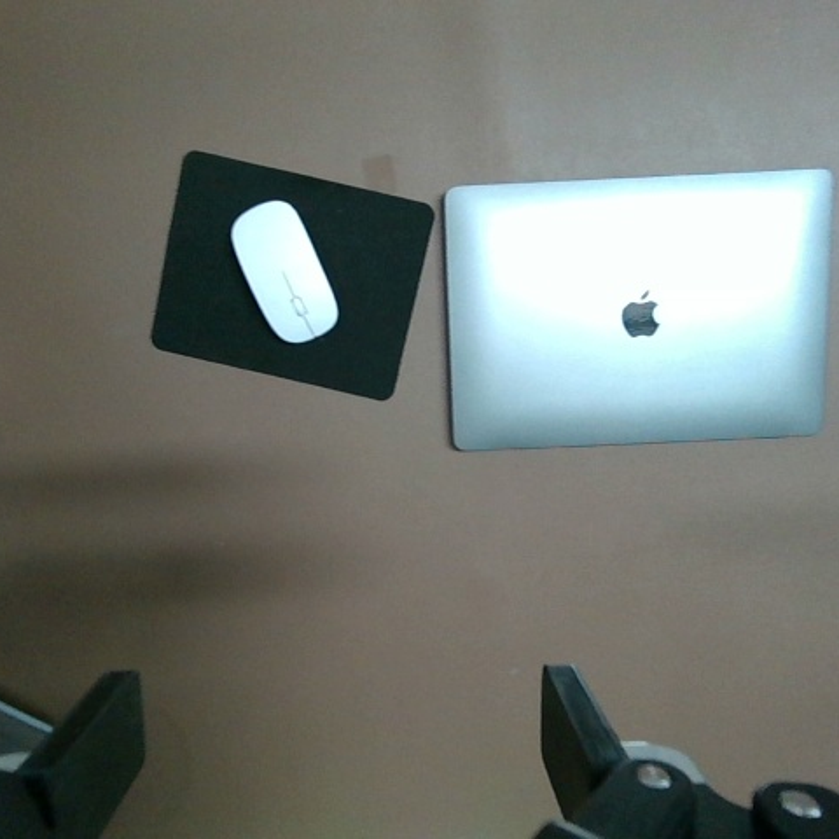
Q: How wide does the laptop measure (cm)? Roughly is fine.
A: 21
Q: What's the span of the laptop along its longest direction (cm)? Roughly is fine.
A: 30
